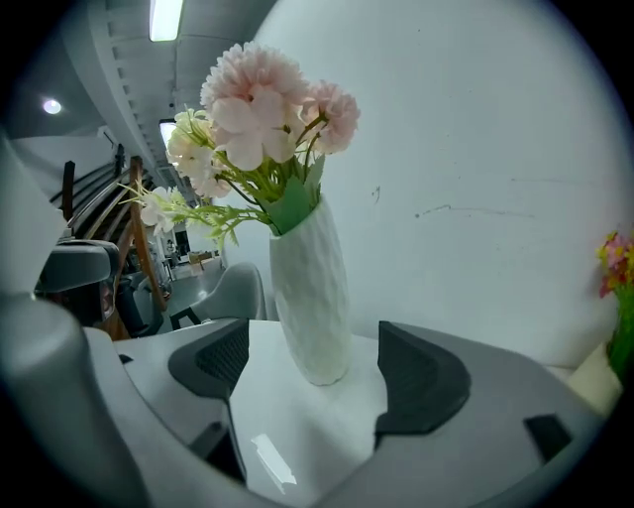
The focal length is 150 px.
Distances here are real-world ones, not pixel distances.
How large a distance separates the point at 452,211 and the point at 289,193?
0.175m

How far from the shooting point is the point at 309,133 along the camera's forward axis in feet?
0.257

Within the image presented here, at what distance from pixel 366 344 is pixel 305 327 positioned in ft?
0.471

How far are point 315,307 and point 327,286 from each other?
19 millimetres

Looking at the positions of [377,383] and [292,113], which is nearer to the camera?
[292,113]

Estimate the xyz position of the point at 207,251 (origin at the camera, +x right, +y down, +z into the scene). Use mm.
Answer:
(-3777, -16, 4566)

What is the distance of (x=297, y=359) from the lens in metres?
0.136

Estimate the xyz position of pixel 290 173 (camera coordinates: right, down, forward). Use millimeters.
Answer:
(-17, -52, 92)

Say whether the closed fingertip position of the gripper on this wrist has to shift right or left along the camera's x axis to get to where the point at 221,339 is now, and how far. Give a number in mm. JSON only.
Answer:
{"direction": "left", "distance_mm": 35}

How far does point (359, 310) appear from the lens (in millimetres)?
272

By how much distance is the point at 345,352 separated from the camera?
13.9 centimetres

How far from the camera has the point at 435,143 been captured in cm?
12.3

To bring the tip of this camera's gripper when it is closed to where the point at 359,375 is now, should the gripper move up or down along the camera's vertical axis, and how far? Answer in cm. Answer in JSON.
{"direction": "down", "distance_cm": 10.5}

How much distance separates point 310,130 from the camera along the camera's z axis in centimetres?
7.7

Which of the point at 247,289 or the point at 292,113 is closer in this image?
the point at 292,113

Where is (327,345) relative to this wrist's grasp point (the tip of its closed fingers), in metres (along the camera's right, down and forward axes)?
(0.018, 0.033, 0.018)

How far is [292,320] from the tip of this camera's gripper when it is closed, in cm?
2.0

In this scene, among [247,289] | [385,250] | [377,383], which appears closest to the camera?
[377,383]

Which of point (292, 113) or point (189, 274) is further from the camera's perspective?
point (189, 274)

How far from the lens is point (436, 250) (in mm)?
155

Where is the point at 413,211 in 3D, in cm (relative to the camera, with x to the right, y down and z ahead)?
(12.5, -5.1, 16.8)

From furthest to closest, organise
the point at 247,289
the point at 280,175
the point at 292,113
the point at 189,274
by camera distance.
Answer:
the point at 189,274 → the point at 247,289 → the point at 280,175 → the point at 292,113

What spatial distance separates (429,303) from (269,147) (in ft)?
0.795

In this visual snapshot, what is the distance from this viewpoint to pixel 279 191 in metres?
0.096

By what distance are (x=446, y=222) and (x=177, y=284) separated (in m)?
4.870

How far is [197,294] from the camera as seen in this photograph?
2.830m

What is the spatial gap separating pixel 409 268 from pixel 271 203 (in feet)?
0.629
